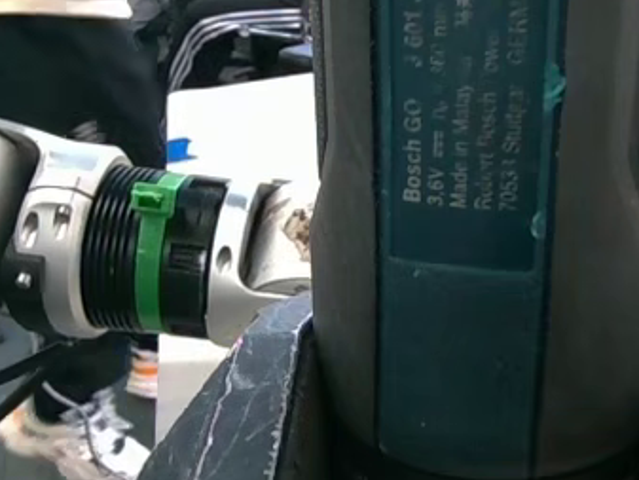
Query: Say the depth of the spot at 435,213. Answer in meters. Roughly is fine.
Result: About 0.06 meters.
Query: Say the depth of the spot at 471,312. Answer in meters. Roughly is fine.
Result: About 0.06 meters.
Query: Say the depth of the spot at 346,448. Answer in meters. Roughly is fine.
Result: About 0.08 meters.
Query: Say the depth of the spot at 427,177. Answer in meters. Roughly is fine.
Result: About 0.06 meters.
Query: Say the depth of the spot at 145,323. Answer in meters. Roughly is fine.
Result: About 0.26 meters.
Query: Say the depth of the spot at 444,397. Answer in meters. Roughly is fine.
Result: About 0.07 meters.
